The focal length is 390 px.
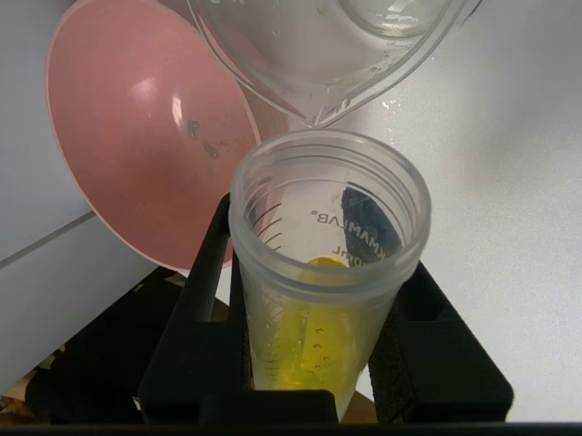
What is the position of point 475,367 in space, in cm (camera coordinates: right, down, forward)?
(3.2, 2.6, 7.1)

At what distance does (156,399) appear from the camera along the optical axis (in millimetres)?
63

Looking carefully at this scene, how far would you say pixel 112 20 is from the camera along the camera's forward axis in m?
0.190

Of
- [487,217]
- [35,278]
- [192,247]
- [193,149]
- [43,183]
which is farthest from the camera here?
[35,278]

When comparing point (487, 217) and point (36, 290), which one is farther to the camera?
point (36, 290)

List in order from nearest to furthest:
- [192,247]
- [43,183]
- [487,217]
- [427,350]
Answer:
[427,350] → [487,217] → [192,247] → [43,183]

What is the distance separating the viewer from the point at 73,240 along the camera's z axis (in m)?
0.399

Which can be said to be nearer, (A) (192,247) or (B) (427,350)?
(B) (427,350)

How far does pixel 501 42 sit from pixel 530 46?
1.1cm

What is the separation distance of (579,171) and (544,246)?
4.4cm

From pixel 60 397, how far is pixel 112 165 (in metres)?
0.823

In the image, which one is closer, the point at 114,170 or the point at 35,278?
the point at 114,170

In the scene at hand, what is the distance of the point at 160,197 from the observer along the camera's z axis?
0.264 m

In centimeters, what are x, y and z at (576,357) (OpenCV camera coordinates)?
(16.3, 8.0, 23.3)

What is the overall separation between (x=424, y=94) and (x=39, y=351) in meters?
0.604

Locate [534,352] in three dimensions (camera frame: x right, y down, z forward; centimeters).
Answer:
(14.6, 8.1, 24.4)

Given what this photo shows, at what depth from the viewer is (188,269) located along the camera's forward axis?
0.744 ft

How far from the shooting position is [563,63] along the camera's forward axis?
0.173m

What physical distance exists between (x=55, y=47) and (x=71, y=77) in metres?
0.022

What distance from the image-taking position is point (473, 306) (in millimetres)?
249

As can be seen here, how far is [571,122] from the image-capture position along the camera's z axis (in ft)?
0.595

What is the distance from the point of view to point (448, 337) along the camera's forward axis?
76 mm

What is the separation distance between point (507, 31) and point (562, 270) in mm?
126
